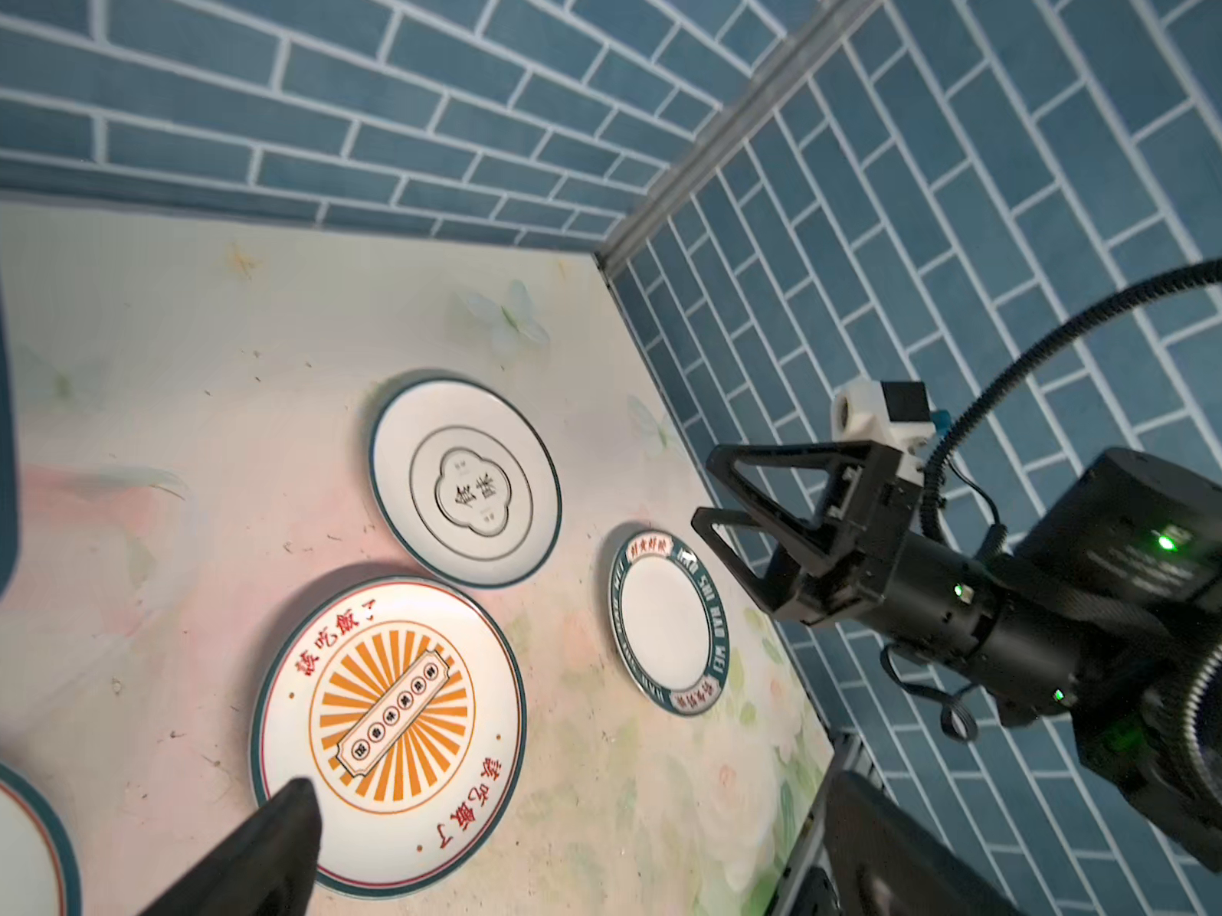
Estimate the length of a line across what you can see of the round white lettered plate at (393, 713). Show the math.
Real size ≈ 18.3 cm
Edges: (306, 620), (477, 846)
Apparent size = sqrt((477 - 306)^2 + (846 - 620)^2) = 283 px
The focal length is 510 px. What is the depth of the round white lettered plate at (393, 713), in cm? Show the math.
Distance from the camera = focal length * real size / apparent size = 510 * 18.3 / 283 = 33.0 cm
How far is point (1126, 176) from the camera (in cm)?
44.5
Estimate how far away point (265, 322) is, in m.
0.388
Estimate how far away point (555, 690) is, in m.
0.439
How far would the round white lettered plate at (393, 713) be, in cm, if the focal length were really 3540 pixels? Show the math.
Distance from the camera = focal length * real size / apparent size = 3540 * 18.3 / 283 = 228.9 cm
